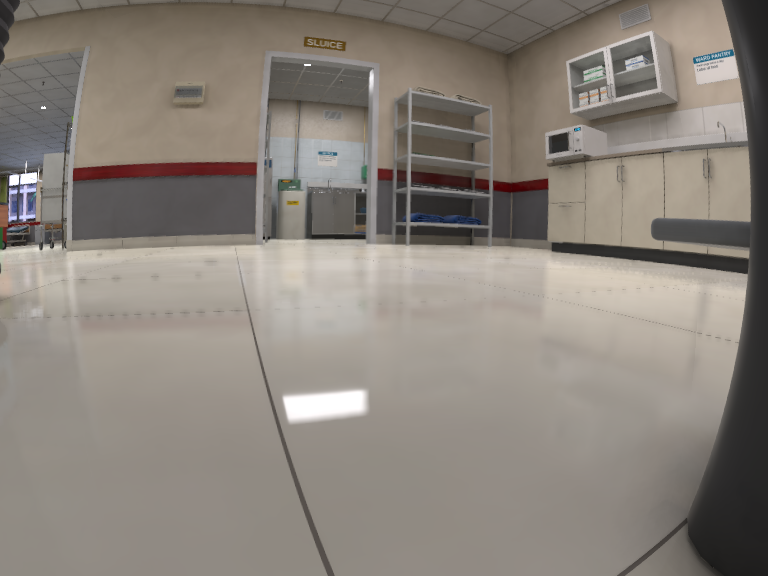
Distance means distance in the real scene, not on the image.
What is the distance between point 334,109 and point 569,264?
268.36 inches

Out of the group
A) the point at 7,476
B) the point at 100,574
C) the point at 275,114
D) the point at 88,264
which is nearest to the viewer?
the point at 100,574

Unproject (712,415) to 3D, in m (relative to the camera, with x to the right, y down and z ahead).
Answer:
(0.257, 0.100, 0.227)

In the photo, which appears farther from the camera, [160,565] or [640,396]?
[640,396]

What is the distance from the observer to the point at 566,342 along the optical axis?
45.7 centimetres

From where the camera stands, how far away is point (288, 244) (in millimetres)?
4125

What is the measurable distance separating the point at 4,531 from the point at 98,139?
447.9 centimetres

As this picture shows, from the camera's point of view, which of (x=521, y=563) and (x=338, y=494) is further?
(x=338, y=494)

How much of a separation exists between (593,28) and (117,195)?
5.427 metres

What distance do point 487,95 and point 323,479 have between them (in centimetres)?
549.7

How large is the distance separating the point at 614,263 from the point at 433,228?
270.6 cm

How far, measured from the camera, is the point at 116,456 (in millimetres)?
182

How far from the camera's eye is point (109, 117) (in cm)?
320.2

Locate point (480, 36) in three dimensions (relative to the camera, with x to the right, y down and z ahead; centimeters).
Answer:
(125.5, -327.0, 437.9)

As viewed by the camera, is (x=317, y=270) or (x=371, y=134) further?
(x=371, y=134)

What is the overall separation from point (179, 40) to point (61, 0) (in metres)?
1.589

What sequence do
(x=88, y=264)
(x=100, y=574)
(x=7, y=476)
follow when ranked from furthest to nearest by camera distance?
1. (x=88, y=264)
2. (x=7, y=476)
3. (x=100, y=574)

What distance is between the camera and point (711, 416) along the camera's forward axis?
0.741 feet

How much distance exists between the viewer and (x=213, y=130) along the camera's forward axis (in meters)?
3.659

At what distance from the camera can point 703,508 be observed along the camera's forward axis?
113 mm

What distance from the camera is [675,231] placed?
0.660 ft

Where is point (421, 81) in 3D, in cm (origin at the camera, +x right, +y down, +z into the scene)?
(45.8, -252.3, 442.1)

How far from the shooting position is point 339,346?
0.439 metres
